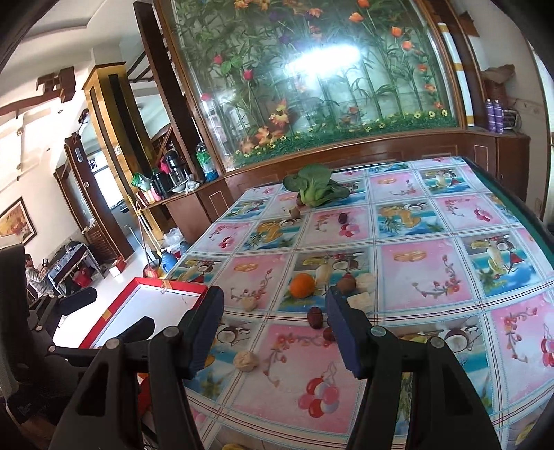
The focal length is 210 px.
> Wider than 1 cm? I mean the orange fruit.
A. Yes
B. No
A. Yes
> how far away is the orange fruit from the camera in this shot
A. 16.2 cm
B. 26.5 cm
B. 26.5 cm
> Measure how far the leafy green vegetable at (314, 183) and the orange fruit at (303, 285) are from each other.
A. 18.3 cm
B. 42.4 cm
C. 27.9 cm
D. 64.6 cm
C. 27.9 cm
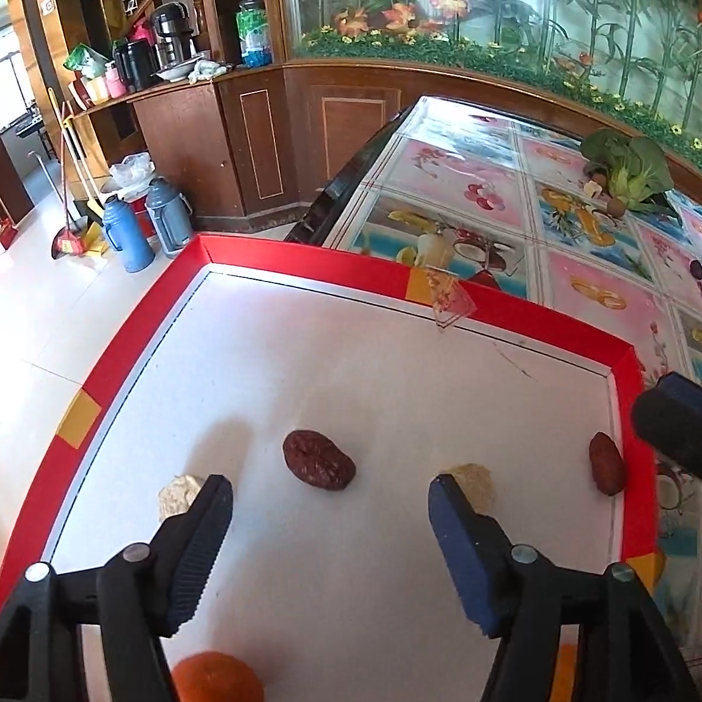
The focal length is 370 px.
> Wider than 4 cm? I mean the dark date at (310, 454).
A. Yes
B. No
B. No
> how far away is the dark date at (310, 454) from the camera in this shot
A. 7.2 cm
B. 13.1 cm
B. 13.1 cm
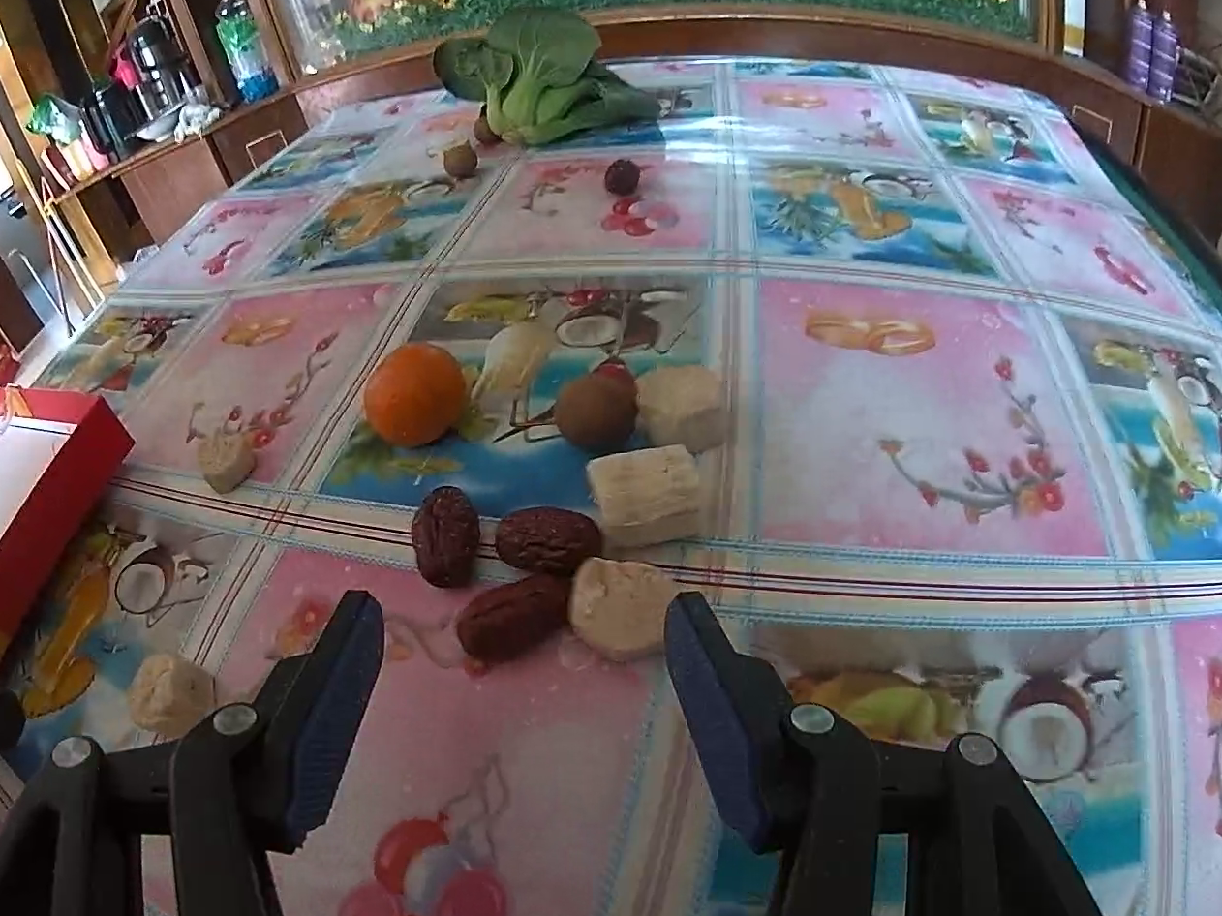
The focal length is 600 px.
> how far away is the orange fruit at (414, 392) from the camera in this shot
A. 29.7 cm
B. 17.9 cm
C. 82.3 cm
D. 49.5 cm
B. 17.9 cm
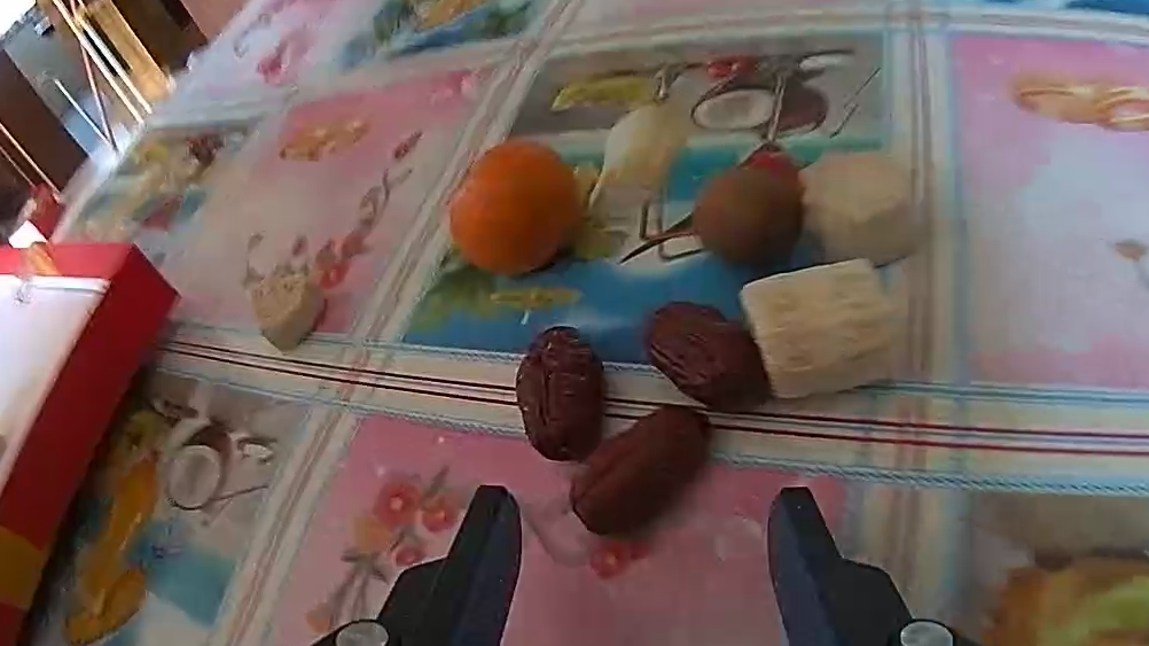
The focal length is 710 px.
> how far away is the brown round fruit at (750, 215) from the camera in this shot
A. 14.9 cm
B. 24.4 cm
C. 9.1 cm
A. 14.9 cm
